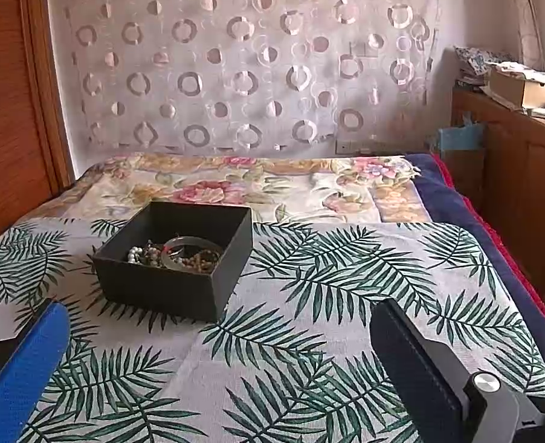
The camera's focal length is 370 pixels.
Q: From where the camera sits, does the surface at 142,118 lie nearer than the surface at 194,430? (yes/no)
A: no
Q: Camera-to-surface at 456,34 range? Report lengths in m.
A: 1.84
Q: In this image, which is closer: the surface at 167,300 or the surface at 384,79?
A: surface at 167,300
